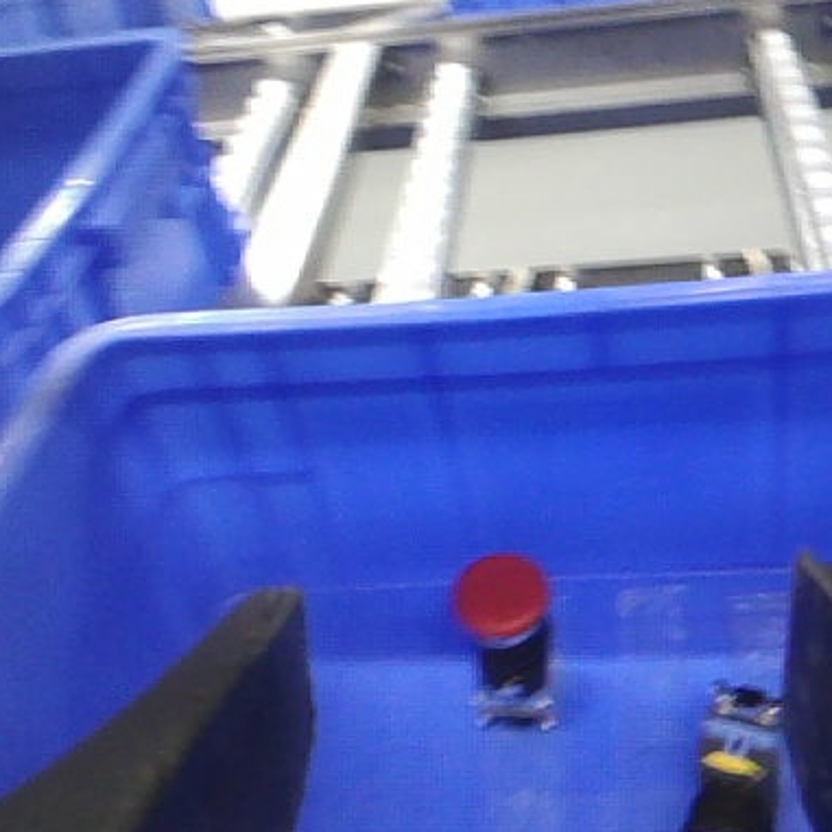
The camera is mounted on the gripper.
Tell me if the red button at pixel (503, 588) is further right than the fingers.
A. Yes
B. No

B

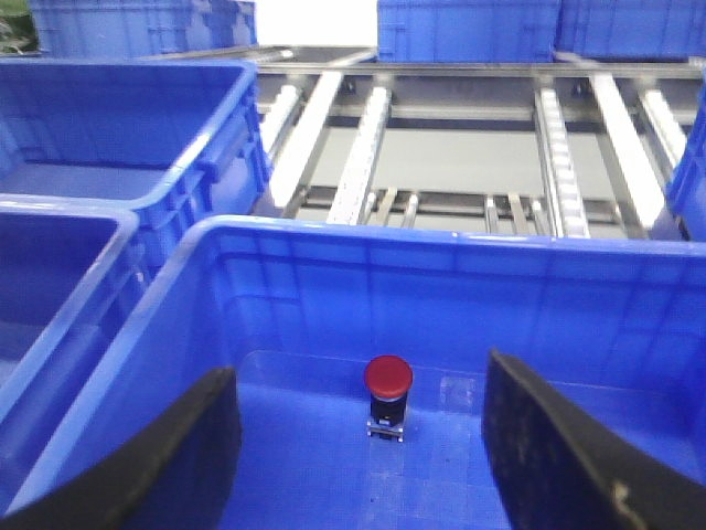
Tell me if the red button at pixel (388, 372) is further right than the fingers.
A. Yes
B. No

A

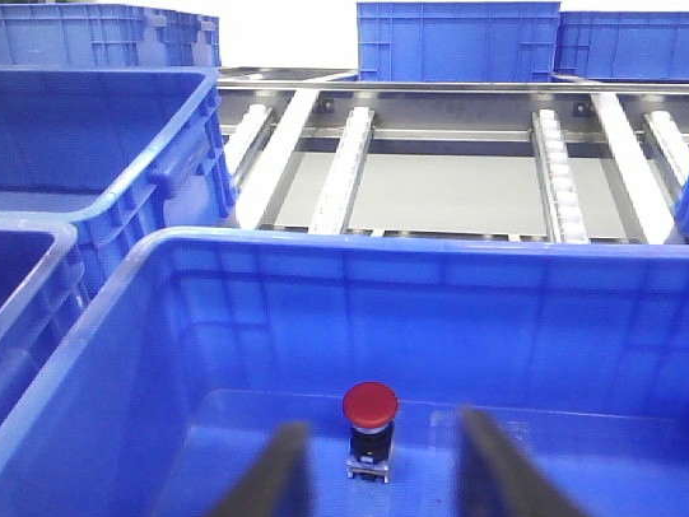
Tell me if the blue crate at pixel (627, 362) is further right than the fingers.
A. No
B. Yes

B

